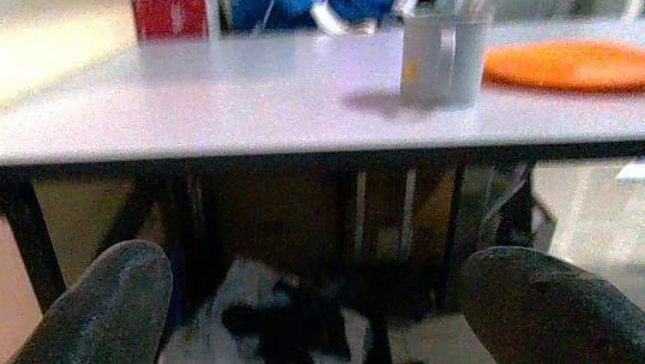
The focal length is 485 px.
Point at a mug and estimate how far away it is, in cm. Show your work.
Pixel: (445, 54)
Edges: (402, 56), (482, 61)
Size in pixels = √((482 - 402)² + (61 - 56)²) = 80 px
Physical size ≈ 7.0 cm
Depth = focal length · physical size / size in pixels = 485 · 7.0 / 80 = 42.4 cm
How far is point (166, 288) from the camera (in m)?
0.099
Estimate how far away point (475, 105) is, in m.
0.444
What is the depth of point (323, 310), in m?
0.881
